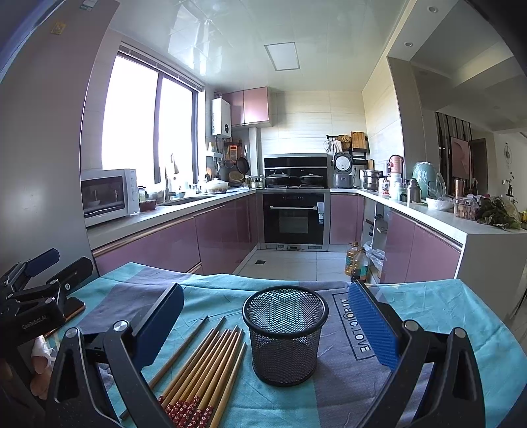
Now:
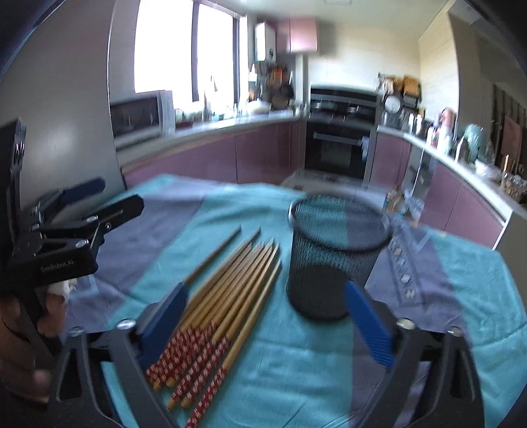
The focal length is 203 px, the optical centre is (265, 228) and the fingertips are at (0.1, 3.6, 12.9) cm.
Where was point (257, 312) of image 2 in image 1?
[231, 386]
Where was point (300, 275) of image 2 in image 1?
[262, 354]
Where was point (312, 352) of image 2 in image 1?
[282, 410]
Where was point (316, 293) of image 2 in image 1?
[276, 366]
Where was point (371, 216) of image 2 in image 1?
[313, 301]
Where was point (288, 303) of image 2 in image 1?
[256, 376]
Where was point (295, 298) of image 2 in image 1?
[261, 371]
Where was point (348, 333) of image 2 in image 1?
[310, 391]
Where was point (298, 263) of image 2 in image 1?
[257, 347]
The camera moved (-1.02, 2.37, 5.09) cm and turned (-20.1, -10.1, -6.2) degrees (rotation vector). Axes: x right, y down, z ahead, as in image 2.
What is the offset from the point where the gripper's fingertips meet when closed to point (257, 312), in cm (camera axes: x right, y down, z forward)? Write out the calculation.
In image 1: (231, 386)
Lens distortion: too large to triangulate
Estimated depth ≈ 18.9 cm
Right of the camera ≈ -0.8 cm
Down from the camera ≈ 8.4 cm
From the fingertips = (right, down, depth) − fingertips = (-0.8, 8.4, 18.9) − (0.1, 3.6, 12.9) = (-0.9, 4.8, 6.0) cm
Would the fingertips close on that exact spot? no
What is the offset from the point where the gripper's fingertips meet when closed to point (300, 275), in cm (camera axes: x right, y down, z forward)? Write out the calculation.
In image 1: (262, 354)
Lens distortion: too large to triangulate
Estimated depth ≈ 16.8 cm
Right of the camera = (x − centre x) × depth ÷ focal length = (300 − 265) × 16.8 ÷ 203 = 2.9 cm
Down from the camera = (y − centre y) × depth ÷ focal length = (275 − 228) × 16.8 ÷ 203 = 3.9 cm
From the fingertips = (right, down, depth) − fingertips = (2.9, 3.9, 16.8) − (0.1, 3.6, 12.9) = (2.8, 0.3, 3.9) cm
Would the fingertips close on that exact spot? no
